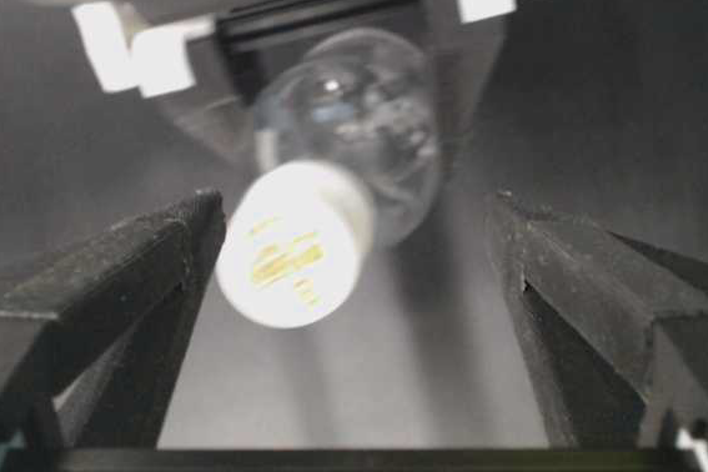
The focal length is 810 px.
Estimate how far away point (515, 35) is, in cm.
35.8
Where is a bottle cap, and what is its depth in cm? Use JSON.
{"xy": [299, 240], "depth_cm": 17.8}
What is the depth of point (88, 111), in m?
0.40
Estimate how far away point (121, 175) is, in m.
0.40
